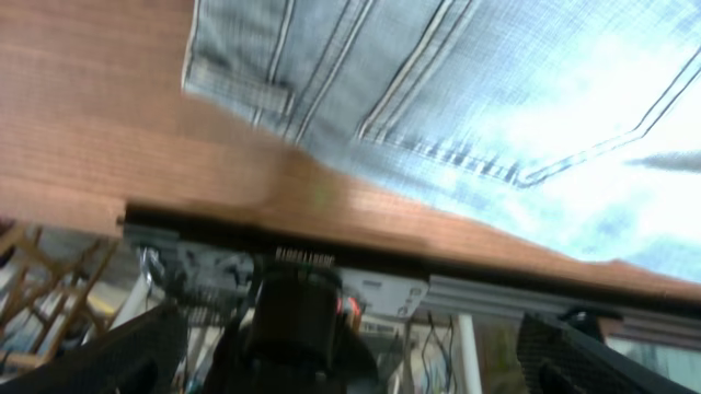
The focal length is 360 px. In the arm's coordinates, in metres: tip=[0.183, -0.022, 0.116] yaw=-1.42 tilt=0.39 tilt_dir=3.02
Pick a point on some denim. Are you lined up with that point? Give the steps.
Denim: at (507, 107)
Where the gripper would land: (379, 81)
Offset right in the picture: about 0.067 m
Offset up in the picture: about -0.008 m
Picture right, in the arm's axes = (cos(yaw), sin(yaw)) = (cos(-1.42), sin(-1.42)) = (0.150, -0.989)
Picture up, in the arm's axes = (-sin(yaw), cos(yaw)) = (0.989, 0.150)
Move = offset right * picture right + offset up * picture up = 0.067 * (0.150, -0.989) + (-0.008) * (0.989, 0.150) = (0.002, -0.067) m
New position = tip + move = (0.183, -0.022) + (0.002, -0.067) = (0.185, -0.089) m
Length of the move = sqrt(0.002^2 + (-0.067)^2) = 0.067 m
Lined up (within 0.02 m)? 0.067 >= 0.02, so no
